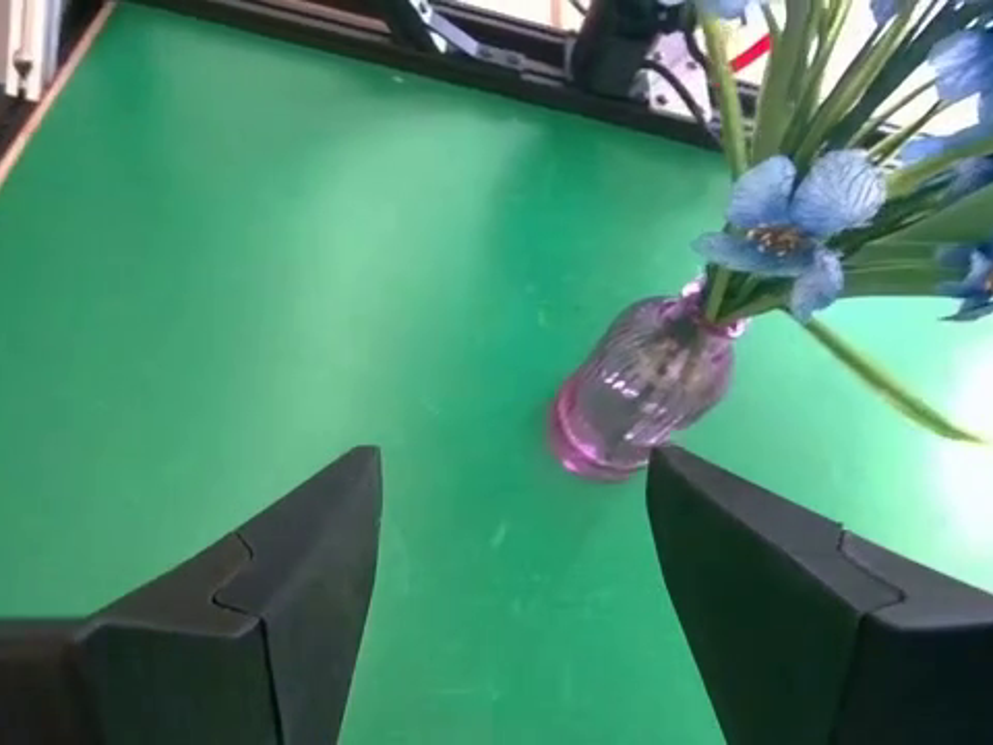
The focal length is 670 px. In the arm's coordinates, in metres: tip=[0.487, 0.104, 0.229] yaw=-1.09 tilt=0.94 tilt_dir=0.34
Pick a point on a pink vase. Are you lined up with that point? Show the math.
Pink vase: pixel (648, 381)
Spot straight below the gripper: (398, 677)
Error right in the picture: about 0.097 m
Error up in the picture: about 0.113 m
Picture right, in the arm's axes = (cos(yaw), sin(yaw)) = (cos(-1.09), sin(-1.09)) = (0.462, -0.887)
Picture up, in the arm's axes = (-sin(yaw), cos(yaw)) = (0.887, 0.462)
Move = error right * picture right + error up * picture up = 0.097 * (0.462, -0.887) + 0.113 * (0.887, 0.462) = (0.145, -0.034) m
Goal = tip + move = (0.487, 0.104) + (0.145, -0.034) = (0.632, 0.070) m
Distance to move = sqrt(0.145^2 + (-0.034)^2) = 0.149 m
Lined up (within 0.02 m)? 0.149 >= 0.02, so no
